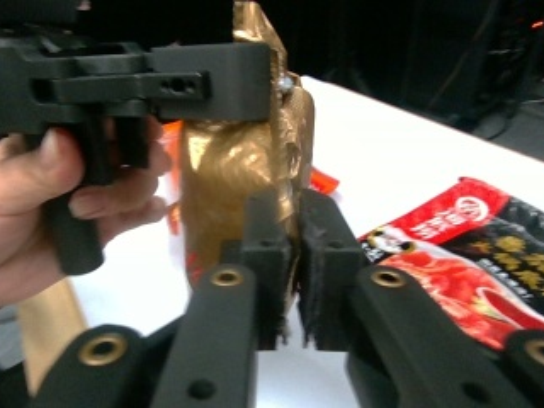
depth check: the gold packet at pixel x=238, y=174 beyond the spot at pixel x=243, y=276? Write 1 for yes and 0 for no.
1

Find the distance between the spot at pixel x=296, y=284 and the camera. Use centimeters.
9

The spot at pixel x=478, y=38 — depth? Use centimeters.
136

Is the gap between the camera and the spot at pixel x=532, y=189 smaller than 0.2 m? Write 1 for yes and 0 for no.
0

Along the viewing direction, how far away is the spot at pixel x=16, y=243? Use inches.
6

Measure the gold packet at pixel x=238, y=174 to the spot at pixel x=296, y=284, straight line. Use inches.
2

